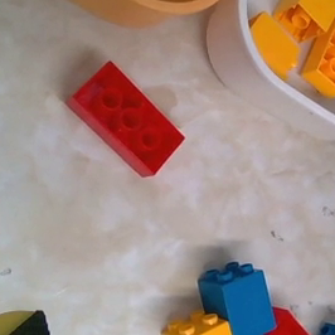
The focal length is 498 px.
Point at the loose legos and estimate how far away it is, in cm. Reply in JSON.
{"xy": [236, 302], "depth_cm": 29.9}
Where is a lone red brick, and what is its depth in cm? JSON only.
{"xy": [125, 117], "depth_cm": 28.7}
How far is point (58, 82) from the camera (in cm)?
28.9
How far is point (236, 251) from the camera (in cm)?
34.0
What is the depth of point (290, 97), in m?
0.298
